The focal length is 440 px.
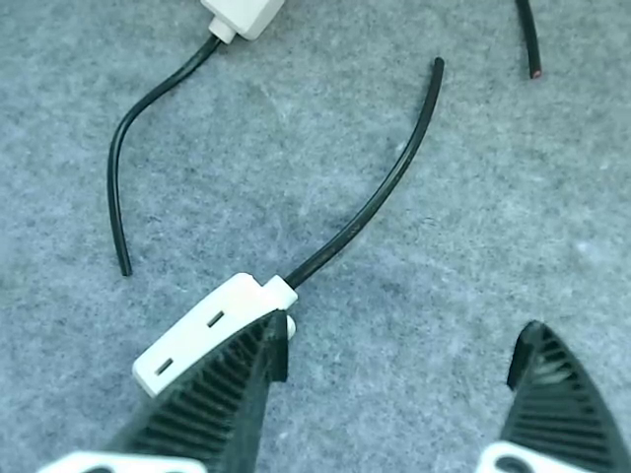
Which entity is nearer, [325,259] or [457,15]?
[325,259]

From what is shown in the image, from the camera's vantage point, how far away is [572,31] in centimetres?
21.0

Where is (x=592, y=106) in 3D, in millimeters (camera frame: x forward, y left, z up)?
(194, -115, 57)

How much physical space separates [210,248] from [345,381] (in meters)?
0.074

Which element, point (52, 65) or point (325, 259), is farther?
point (52, 65)

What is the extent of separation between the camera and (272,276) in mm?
174

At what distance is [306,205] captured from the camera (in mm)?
184

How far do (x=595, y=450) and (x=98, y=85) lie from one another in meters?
0.233

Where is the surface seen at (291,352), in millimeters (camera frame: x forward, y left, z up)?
(165, 13, -43)

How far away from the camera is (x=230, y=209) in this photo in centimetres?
18.5

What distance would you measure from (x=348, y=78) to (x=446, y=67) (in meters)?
0.045

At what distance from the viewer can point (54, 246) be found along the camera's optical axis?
184 millimetres

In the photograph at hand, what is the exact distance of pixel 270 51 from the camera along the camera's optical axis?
0.214 meters

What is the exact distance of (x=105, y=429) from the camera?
160 millimetres

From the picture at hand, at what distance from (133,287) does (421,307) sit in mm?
113

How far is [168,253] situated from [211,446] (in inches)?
4.39

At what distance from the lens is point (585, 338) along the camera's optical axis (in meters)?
0.161

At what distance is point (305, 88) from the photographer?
205mm

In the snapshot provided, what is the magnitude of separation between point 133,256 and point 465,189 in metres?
0.138

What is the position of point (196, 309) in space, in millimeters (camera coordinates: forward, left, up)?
(152, 45, -25)
